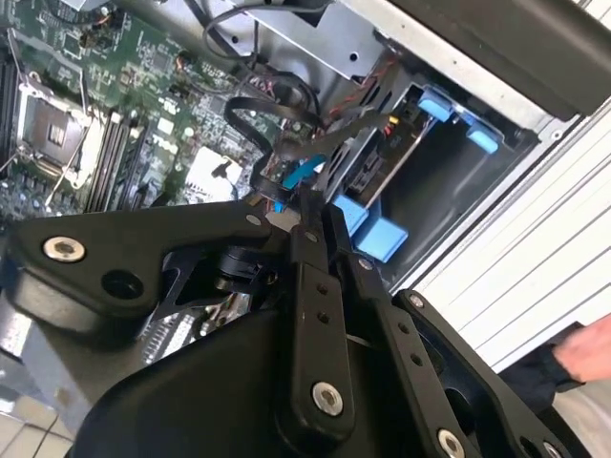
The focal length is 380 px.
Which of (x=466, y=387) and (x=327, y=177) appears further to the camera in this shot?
(x=327, y=177)

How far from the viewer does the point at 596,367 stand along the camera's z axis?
0.569 metres

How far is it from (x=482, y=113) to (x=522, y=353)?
40.1 centimetres

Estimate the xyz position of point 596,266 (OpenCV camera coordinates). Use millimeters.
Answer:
(306, 41, 391)

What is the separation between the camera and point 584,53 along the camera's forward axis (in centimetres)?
16.1

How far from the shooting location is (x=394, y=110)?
198mm

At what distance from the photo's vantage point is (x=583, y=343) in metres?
0.573

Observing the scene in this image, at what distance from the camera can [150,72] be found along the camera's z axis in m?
0.336

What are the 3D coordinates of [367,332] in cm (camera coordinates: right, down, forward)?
(1.7, 2.9, 10.3)

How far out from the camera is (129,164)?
0.373 m

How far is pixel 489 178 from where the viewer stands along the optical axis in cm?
21.2

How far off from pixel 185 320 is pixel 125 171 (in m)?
0.193

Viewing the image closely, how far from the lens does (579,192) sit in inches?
13.86

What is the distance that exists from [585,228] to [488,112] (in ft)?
0.877

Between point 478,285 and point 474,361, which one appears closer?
point 474,361

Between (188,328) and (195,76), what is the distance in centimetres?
29.0

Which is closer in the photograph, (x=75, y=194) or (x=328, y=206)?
(x=328, y=206)
